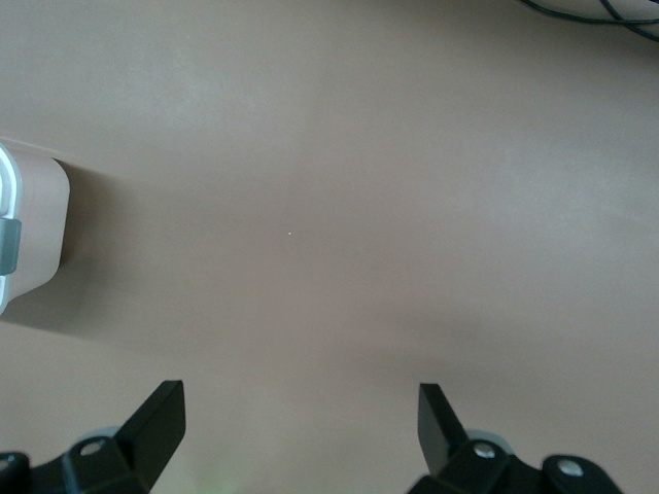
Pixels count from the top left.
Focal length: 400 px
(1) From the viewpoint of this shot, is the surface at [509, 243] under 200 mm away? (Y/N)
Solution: N
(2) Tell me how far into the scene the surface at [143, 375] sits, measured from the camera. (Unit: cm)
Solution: 62.2 cm
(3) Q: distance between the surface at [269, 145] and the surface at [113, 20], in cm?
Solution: 26.9 cm
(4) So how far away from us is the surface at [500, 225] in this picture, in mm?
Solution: 593 mm
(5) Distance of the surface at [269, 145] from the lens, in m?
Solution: 0.570 m
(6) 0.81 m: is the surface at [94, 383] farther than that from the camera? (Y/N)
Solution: N
